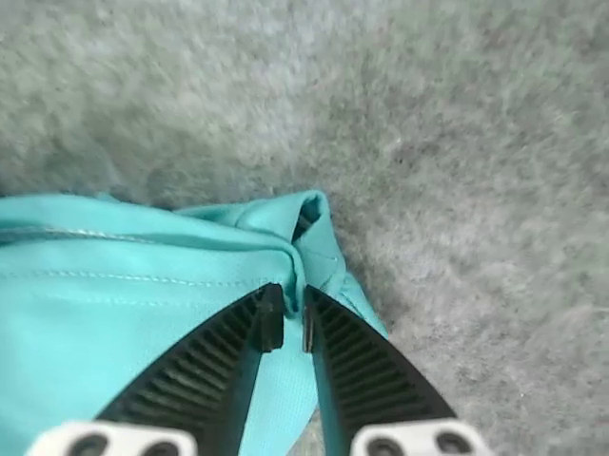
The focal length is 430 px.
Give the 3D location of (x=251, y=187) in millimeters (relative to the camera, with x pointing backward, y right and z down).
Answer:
(-151, -17, -13)

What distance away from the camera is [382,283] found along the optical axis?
0.16 meters

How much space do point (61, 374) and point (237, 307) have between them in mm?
78

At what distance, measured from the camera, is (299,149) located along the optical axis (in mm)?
144

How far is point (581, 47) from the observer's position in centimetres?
12.4

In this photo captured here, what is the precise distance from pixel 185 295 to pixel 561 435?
0.566ft

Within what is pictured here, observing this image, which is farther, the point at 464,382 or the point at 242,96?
the point at 464,382

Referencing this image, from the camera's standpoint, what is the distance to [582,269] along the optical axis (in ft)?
0.50

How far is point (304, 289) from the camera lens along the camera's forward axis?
134mm

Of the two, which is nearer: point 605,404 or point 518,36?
point 518,36

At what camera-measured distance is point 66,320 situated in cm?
14.3

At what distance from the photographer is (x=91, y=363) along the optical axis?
14.9 cm

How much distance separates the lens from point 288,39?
0.427ft

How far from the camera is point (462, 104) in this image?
5.29 inches

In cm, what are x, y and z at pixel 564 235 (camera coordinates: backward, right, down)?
(-14.9, 9.1, 0.4)

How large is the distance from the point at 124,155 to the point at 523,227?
140 millimetres

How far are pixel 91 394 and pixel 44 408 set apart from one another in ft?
0.06

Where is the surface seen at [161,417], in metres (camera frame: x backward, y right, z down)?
(-0.080, -0.026, 0.036)

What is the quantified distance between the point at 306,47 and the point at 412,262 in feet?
0.27

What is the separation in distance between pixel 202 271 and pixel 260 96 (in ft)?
0.19
